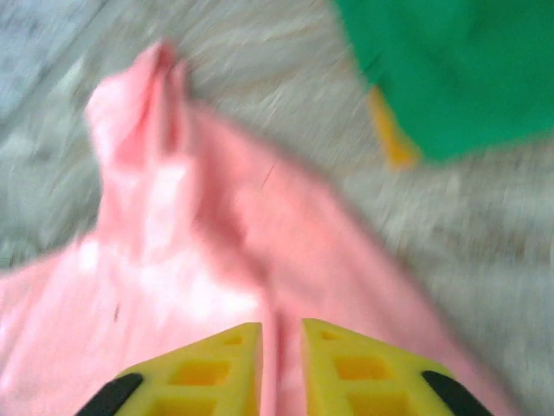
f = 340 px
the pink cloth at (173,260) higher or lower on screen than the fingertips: Higher.
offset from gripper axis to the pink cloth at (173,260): 63 millimetres left and 42 millimetres down.
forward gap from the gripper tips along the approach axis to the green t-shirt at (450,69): 36 millimetres.
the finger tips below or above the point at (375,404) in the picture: Above.
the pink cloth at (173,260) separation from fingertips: 126 millimetres.
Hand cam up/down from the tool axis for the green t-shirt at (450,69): Up.
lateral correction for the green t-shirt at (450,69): 49 millimetres right.
